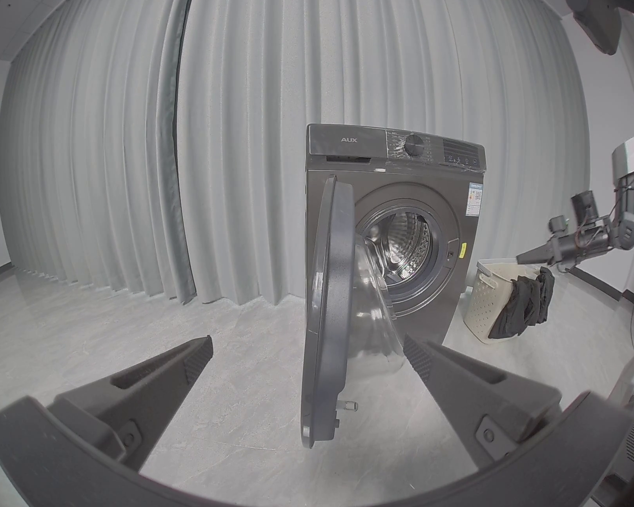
range to the surface at [157, 203] = 879 millimeters
range to the surface at [141, 85] = 629 millimeters
range to the surface at [154, 324] = 883 millimeters
